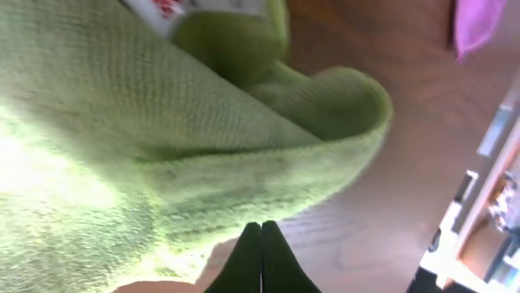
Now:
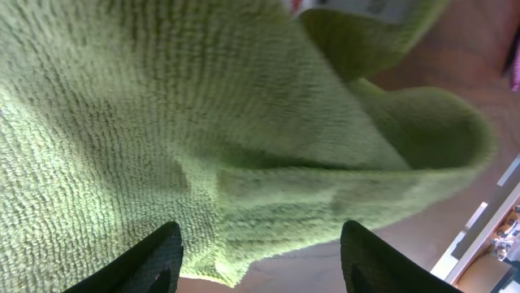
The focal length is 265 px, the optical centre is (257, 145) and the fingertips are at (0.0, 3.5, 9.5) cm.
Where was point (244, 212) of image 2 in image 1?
[176, 205]
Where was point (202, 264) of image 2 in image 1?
[162, 265]
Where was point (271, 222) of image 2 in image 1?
[204, 211]
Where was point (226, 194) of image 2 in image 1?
[151, 190]
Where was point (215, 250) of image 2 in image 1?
[159, 246]
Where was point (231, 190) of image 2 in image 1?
[152, 184]
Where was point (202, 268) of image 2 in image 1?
[164, 269]
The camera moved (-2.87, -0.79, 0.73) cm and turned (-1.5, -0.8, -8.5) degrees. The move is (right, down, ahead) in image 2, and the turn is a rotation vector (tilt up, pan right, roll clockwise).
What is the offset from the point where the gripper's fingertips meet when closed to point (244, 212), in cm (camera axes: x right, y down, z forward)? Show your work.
In image 1: (176, 205)
Lens distortion: small
Without the rotation = (176, 205) rotated by (1.5, 0.8, 8.5) degrees = (173, 185)
Disparity in x = 173 - 244 = -71 px
Pixels from centre = 173 - 257 = -84 px
Depth = (focal length * move right - pixels from centre * move ahead) / disparity = (265 * (-2.87) - (-84) * 0.73) / (-71) = (-760.55 - (-61.32)) / (-71) = -699.23 / (-71) = 9.8 cm
Right of the camera = (x - centre x) * depth / focal length = (244 - 257) * 9.8 / 265 = -0.5 cm
Down from the camera = (y - centre y) * depth / focal length = (212 - 145) * 9.8 / 265 = 2.5 cm
From the fingertips = (right, down, depth) - fingertips = (-0.5, 2.5, 9.8) - (0.0, 3.5, 9.5) = (-0.5, -1.0, 0.3) cm
Between the fingers? maybe
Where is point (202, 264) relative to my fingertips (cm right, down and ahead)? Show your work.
In image 1: (162, 265)
Lens distortion: small
Without the rotation = (162, 265) rotated by (1.5, 0.8, 8.5) degrees = (151, 241)
Disparity in x = 151 - 202 = -51 px
Pixels from centre = 151 - 257 = -106 px
Depth = (focal length * move right - pixels from centre * move ahead) / disparity = (265 * (-2.87) - (-106) * 0.73) / (-51) = (-760.55 - (-77.38)) / (-51) = -683.17 / (-51) = 13.4 cm
Right of the camera = (x - centre x) * depth / focal length = (202 - 257) * 13.4 / 265 = -2.8 cm
Down from the camera = (y - centre y) * depth / focal length = (264 - 145) * 13.4 / 265 = 6.0 cm
From the fingertips = (right, down, depth) - fingertips = (-2.8, 6.0, 13.4) - (0.0, 3.5, 9.5) = (-2.8, 2.5, 3.9) cm
Between the fingers? no
